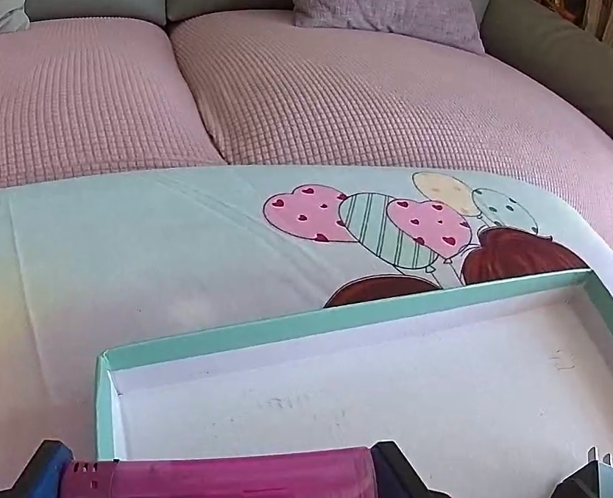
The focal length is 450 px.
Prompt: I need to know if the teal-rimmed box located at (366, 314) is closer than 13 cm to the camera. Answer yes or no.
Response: no

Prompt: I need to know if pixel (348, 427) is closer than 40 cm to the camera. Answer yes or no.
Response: yes

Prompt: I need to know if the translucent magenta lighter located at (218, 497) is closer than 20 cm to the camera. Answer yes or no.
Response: yes

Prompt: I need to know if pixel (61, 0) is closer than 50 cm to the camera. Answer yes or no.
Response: no

